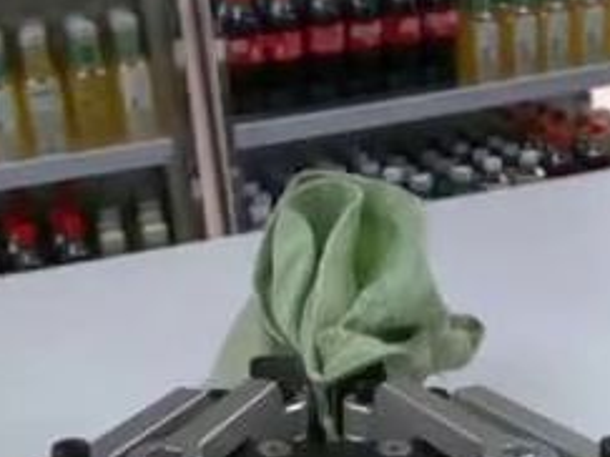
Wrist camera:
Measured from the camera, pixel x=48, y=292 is 2 feet away.
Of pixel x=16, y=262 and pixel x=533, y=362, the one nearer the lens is pixel x=533, y=362.
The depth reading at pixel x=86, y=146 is 4 feet.
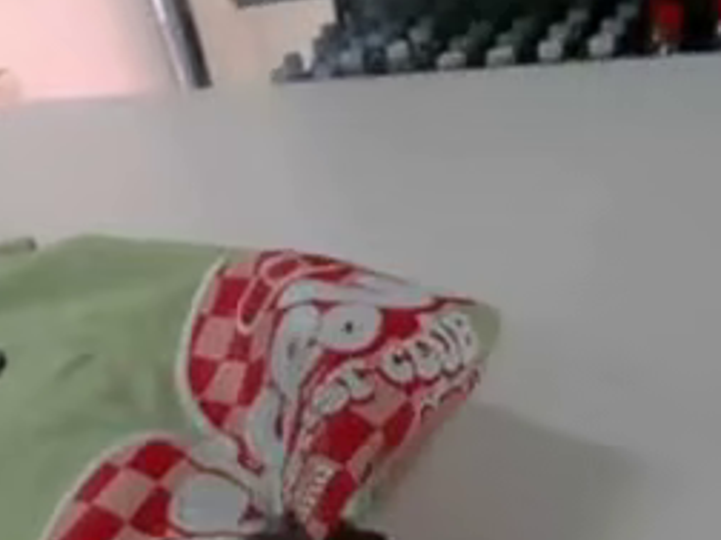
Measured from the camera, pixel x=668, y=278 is 1 foot away.
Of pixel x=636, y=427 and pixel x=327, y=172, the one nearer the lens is pixel x=636, y=427.
